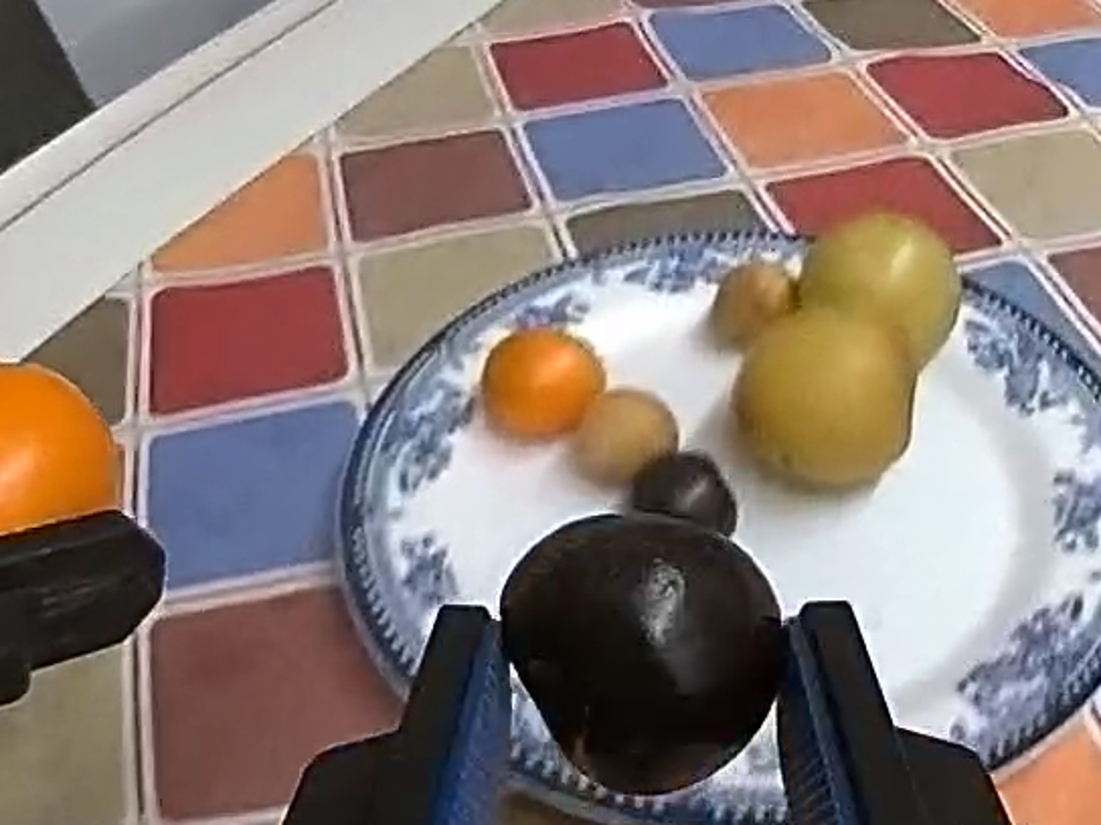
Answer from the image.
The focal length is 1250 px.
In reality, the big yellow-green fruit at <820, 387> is five centimetres wide.
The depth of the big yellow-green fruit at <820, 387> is thirty-two centimetres.
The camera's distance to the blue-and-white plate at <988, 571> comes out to thirty-one centimetres.
